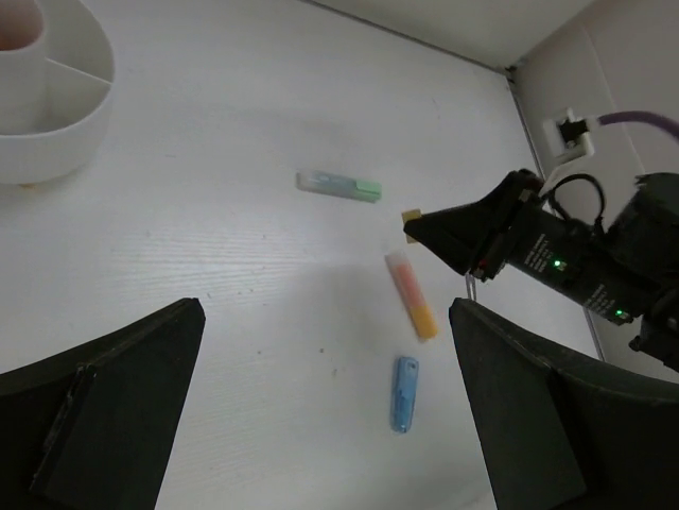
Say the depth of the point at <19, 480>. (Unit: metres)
I'd say 0.068m.
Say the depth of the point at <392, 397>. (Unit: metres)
I'd say 0.476m.
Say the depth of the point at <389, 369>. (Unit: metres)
I'd say 0.486m.
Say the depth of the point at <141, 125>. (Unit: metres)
I'd say 0.409m.
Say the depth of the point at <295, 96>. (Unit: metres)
I'd say 0.531m.
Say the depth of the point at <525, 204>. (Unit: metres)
I'd say 0.333m.
